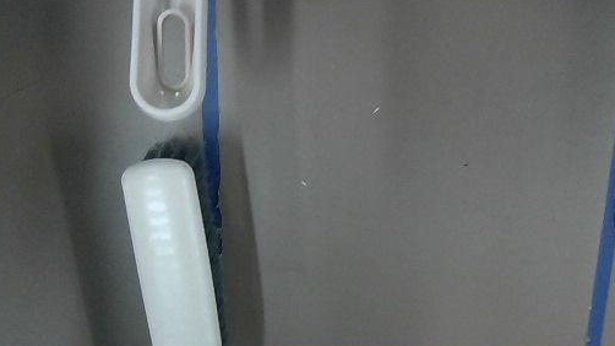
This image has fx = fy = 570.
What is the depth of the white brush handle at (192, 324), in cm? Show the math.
True size ≈ 3.6 cm
Opposite edges: (150, 331), (217, 320)
Size in the image = √((217 - 150)² + (331 - 320)²) = 68 px
Distance from the camera = focal length · true size / size in the image = 570 · 3.6 / 68 = 30.2 cm
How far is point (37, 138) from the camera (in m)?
0.334
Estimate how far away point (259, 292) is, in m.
0.358
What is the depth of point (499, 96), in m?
0.328
